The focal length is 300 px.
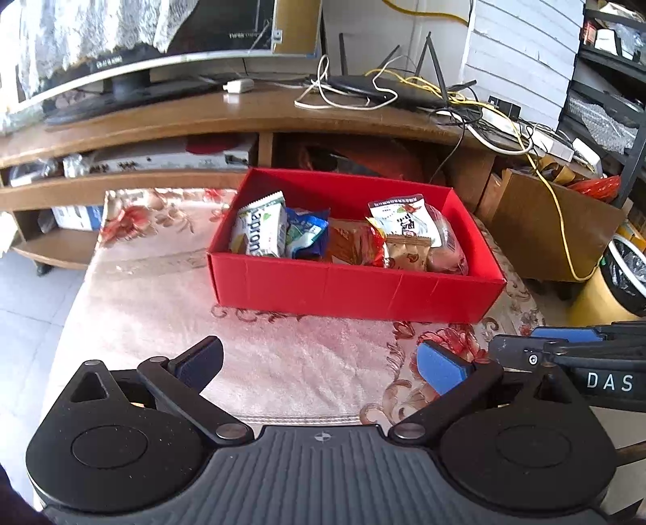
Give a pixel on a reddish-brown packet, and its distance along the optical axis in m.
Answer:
(350, 241), 0.378 m

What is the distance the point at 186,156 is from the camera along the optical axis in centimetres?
41.8

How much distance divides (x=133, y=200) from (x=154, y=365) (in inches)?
16.66

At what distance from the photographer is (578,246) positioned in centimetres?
51.2

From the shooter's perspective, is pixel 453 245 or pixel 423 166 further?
pixel 423 166

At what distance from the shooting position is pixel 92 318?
0.25 meters

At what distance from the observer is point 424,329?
0.979ft

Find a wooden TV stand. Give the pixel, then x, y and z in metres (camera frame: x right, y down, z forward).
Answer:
(242, 116), at (-0.110, -0.212, 0.364)

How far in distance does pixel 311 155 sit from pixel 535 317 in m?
0.43

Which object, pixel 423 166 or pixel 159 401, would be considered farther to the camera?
pixel 423 166

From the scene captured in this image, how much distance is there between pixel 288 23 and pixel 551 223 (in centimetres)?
65.0

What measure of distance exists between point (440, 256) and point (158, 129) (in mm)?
396

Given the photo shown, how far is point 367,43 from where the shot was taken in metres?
0.61

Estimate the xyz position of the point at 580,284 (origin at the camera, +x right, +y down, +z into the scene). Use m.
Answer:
(0.756, 0.034, 0.643)

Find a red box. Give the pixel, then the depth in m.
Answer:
(354, 292), 0.272 m

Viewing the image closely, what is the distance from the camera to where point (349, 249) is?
1.188ft

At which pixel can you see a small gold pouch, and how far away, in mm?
(405, 252), 290 mm

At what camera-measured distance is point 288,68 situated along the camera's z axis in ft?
2.20

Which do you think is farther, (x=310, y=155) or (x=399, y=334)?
(x=310, y=155)

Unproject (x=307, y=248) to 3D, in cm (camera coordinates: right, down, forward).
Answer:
(-1.4, -2.2, 28.3)

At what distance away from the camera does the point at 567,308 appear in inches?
27.55

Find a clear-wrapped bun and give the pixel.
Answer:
(446, 247)

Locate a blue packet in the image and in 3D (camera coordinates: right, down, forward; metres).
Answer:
(305,235), at (-0.016, -0.036, 0.291)
